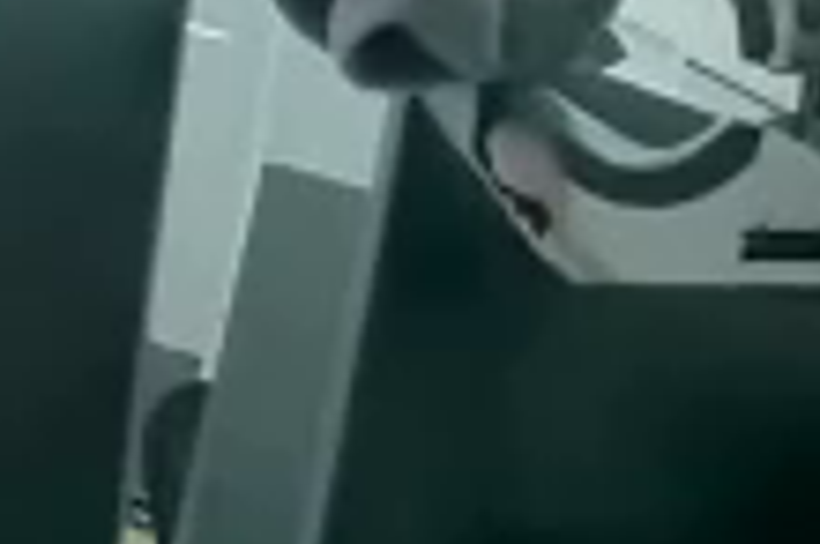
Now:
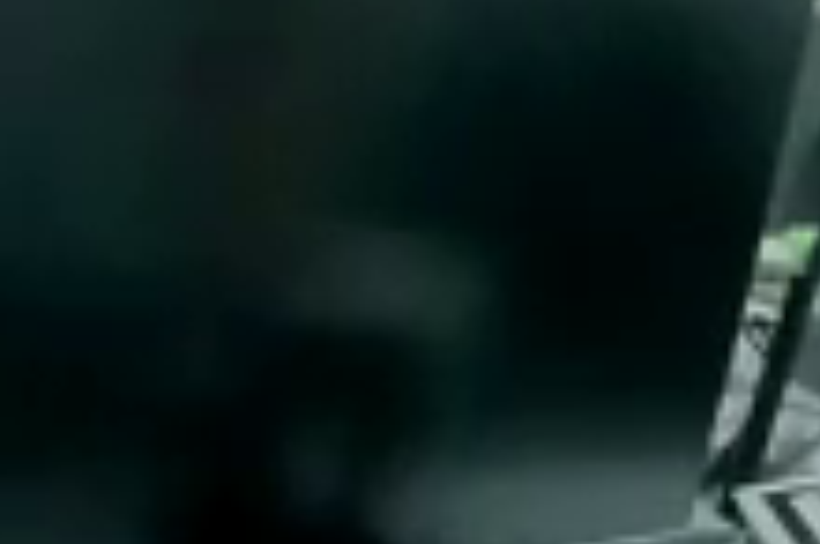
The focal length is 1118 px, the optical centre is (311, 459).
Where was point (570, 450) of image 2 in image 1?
out of view
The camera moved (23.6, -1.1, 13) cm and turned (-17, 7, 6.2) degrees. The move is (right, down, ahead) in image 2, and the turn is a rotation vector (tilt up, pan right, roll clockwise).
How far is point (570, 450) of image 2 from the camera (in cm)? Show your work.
In image 1: out of view, so can't triangulate
Depth ≈ 44.7 cm
